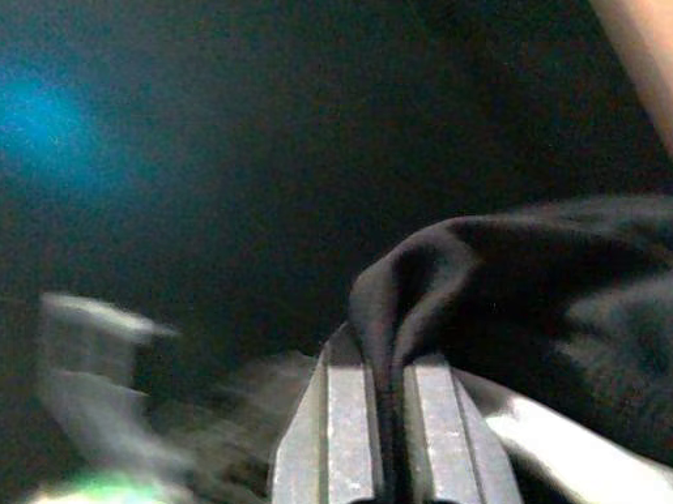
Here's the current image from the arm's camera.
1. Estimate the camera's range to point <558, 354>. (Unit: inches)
Around 4.1 inches.
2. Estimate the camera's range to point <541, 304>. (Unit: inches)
Around 4.2 inches.
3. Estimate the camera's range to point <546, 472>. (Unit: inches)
Around 3.5 inches.
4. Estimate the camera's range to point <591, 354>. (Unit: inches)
Around 4.0 inches.
